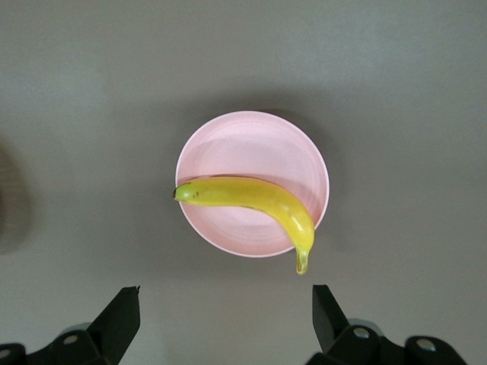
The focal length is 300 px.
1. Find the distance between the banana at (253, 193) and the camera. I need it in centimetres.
Somewhere near 36.2 centimetres.
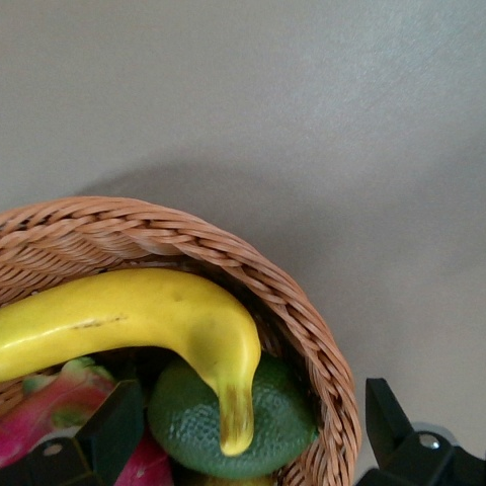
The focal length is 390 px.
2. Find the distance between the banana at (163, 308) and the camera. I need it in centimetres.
Somewhere near 18.6 centimetres.
